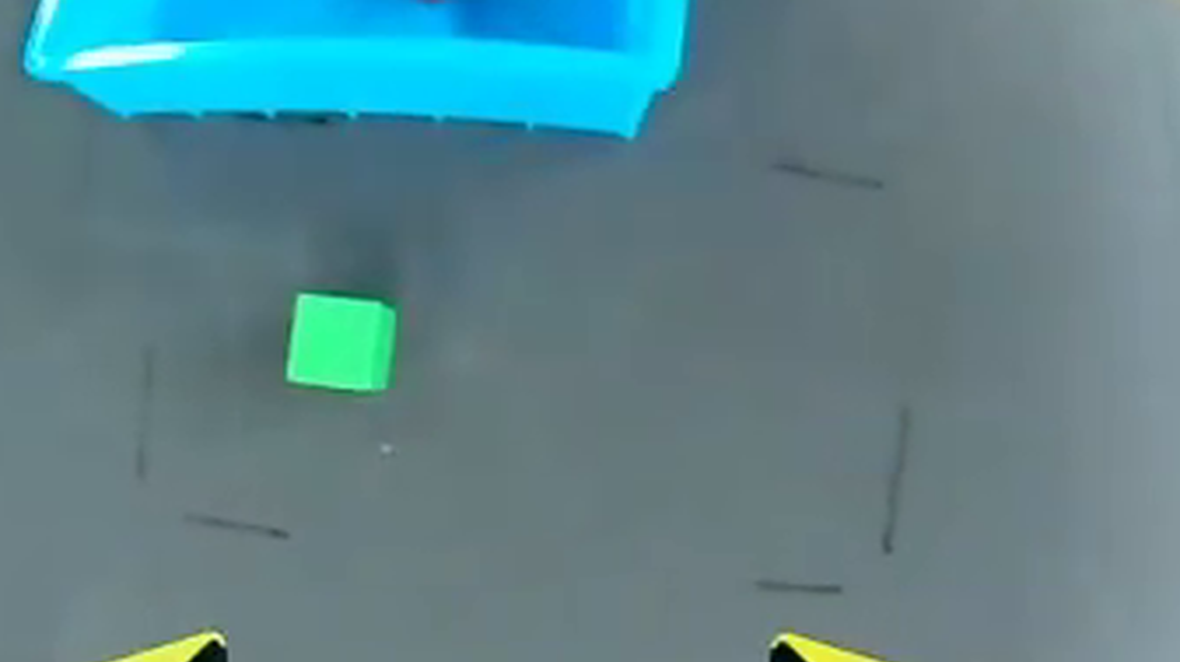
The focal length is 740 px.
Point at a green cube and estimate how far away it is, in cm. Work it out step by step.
Location: (341, 338)
Opposite edges: (336, 390), (346, 299)
Apparent span = √((346 - 336)² + (390 - 299)²) = 92 px
Physical span ≈ 3.1 cm
Depth = focal length · physical span / apparent span = 740 · 3.1 / 92 = 24.9 cm
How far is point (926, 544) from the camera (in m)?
0.266
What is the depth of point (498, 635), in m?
0.271
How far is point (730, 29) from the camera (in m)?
0.267
